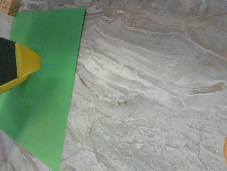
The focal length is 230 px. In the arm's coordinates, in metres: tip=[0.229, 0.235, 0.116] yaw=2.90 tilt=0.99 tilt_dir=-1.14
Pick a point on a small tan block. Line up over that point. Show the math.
Small tan block: at (8, 5)
Where the gripper would land: (208, 130)
Offset right in the image ≈ -0.306 m
Offset up in the image ≈ 0.203 m
Image right, in the arm's axes = (cos(yaw), sin(yaw)) = (cos(2.90), sin(2.90)) = (-0.971, 0.239)
Image up, in the arm's axes = (-sin(yaw), cos(yaw)) = (-0.239, -0.971)
Move = offset right * image right + offset up * image up = -0.306 * (-0.971, 0.239) + 0.203 * (-0.239, -0.971) = (0.249, -0.270) m
Target = tip + move = (0.229, 0.235) + (0.249, -0.270) = (0.478, -0.035) m
Distance to move = sqrt(0.249^2 + (-0.270)^2) = 0.367 m
Lined up before the move (within 0.02 m)? 0.367 >= 0.02, so no
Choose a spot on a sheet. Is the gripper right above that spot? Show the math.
Sheet: at (40, 90)
Where the gripper would land: (208, 130)
Offset right in the image ≈ -0.219 m
Offset up in the image ≈ 0.050 m
Image right, in the arm's axes = (cos(yaw), sin(yaw)) = (cos(2.90), sin(2.90)) = (-0.971, 0.239)
Image up, in the arm's axes = (-sin(yaw), cos(yaw)) = (-0.239, -0.971)
Move = offset right * image right + offset up * image up = -0.219 * (-0.971, 0.239) + 0.050 * (-0.239, -0.971) = (0.201, -0.101) m
Target = tip + move = (0.229, 0.235) + (0.201, -0.101) = (0.430, 0.134) m
Distance to move = sqrt(0.201^2 + (-0.101)^2) = 0.225 m
Lined up (within 0.02 m)? 0.225 >= 0.02, so no
